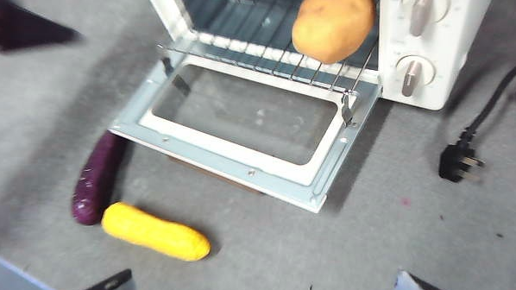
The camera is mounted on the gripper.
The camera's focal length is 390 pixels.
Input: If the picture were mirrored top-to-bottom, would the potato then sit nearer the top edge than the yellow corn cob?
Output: no
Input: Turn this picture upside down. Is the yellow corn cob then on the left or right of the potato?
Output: right
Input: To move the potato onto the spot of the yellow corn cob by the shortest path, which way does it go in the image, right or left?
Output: left
